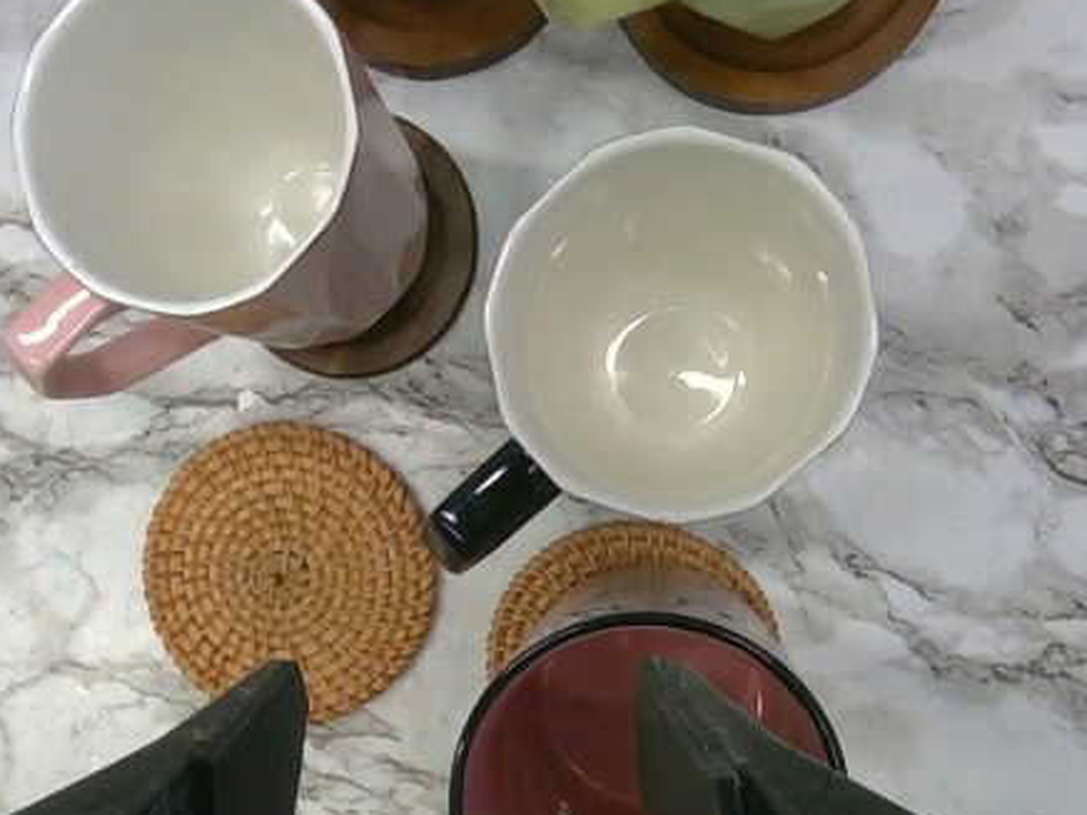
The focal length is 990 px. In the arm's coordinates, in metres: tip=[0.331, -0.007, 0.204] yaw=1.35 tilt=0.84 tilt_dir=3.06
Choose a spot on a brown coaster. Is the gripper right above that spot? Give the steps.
Brown coaster: pixel (734, 71)
Spot straight below the gripper: (553, 594)
Gap right in the picture ~ 0.054 m
Gap up in the picture ~ 0.161 m
Picture right, in the arm's axes = (cos(yaw), sin(yaw)) = (cos(1.35), sin(1.35)) = (0.219, 0.976)
Picture up, in the arm's axes = (-sin(yaw), cos(yaw)) = (-0.976, 0.219)
Move = gap right * picture right + gap up * picture up = 0.054 * (0.219, 0.976) + 0.161 * (-0.976, 0.219) = (-0.145, 0.088) m
New position = tip + move = (0.331, -0.007) + (-0.145, 0.088) = (0.186, 0.081) m
Distance to move = sqrt((-0.145)**2 + 0.088**2) = 0.170 m
Lined up (within 0.02 m)? 0.170 >= 0.02, so no
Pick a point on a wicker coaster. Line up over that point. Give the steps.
Wicker coaster: pixel (285, 549)
Spot straight below the gripper: (553, 594)
Gap right in the picture ~ -0.100 m
Gap up in the picture ~ 0.010 m
Picture right, in the arm's axes = (cos(yaw), sin(yaw)) = (cos(1.35), sin(1.35)) = (0.219, 0.976)
Picture up, in the arm's axes = (-sin(yaw), cos(yaw)) = (-0.976, 0.219)
Move = gap right * picture right + gap up * picture up = -0.100 * (0.219, 0.976) + 0.010 * (-0.976, 0.219) = (-0.032, -0.095) m
New position = tip + move = (0.331, -0.007) + (-0.032, -0.095) = (0.299, -0.102) m
Distance to move = sqrt((-0.032)**2 + (-0.095)**2) = 0.100 m
Lined up before the move (within 0.02 m)? 0.100 >= 0.02, so no
